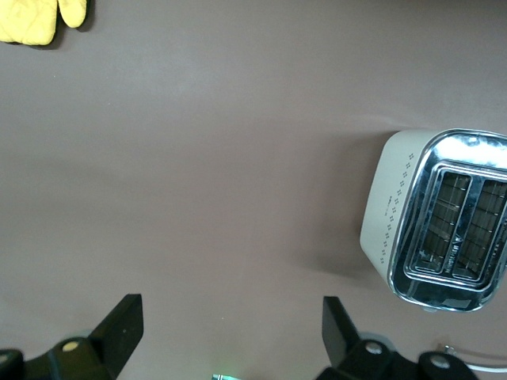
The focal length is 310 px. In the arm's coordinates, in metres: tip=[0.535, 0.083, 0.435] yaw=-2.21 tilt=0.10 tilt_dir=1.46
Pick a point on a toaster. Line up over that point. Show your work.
Toaster: at (433, 229)
Going straight down, the gripper lands at: (266, 185)
Gap right in the image ≈ 0.247 m
Gap up in the image ≈ -0.043 m
Image right, in the arm's axes = (cos(yaw), sin(yaw)) = (cos(-2.21), sin(-2.21)) = (-0.597, -0.803)
Image up, in the arm's axes = (-sin(yaw), cos(yaw)) = (0.803, -0.597)
Move = gap right × image right + gap up × image up = 0.247 × (-0.597, -0.803) + (-0.043) × (0.803, -0.597) = (-0.182, -0.173) m
Target = tip + move = (0.535, 0.083) + (-0.182, -0.173) = (0.353, -0.090) m
Length of the move = √((-0.182)² + (-0.173)²) = 0.251 m
Lined up already (within 0.02 m)? 0.251 ≥ 0.02, so no
